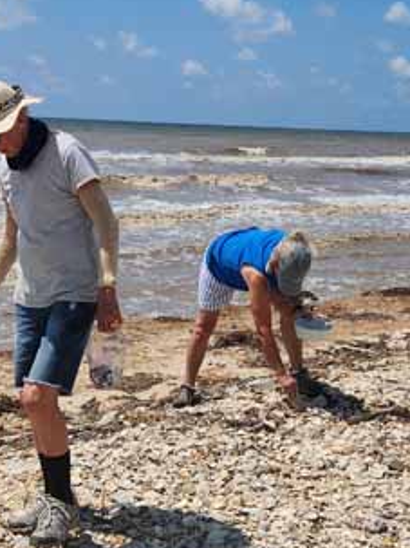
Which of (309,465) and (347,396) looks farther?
(347,396)

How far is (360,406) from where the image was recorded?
20.6 ft

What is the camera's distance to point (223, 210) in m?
23.1

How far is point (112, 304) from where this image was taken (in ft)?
13.2

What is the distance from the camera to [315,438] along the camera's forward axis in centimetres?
563

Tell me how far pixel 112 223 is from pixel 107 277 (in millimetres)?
265

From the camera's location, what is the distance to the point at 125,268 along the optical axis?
48.8 feet

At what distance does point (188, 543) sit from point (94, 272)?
4.98ft

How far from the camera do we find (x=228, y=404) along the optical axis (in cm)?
640

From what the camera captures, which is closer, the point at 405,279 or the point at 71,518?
the point at 71,518

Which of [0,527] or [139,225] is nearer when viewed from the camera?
[0,527]

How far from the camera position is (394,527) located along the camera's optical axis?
177 inches

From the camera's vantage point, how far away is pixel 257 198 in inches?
1072

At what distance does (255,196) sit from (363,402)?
21.7m

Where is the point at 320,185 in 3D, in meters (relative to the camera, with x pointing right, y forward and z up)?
(4.75, 33.14, 3.64)

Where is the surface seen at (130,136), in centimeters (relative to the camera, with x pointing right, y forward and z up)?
(-652, 7182, 1216)

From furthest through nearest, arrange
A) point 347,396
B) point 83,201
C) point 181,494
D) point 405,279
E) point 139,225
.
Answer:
point 139,225 > point 405,279 > point 347,396 > point 181,494 > point 83,201

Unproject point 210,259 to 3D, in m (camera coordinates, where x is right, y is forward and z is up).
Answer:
(0.04, 6.26, 0.11)

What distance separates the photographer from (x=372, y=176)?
3881 centimetres

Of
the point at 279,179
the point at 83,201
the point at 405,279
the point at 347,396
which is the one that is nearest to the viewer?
the point at 83,201

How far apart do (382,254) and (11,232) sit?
45.6 feet

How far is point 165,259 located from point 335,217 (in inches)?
332

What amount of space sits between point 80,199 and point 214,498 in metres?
1.97
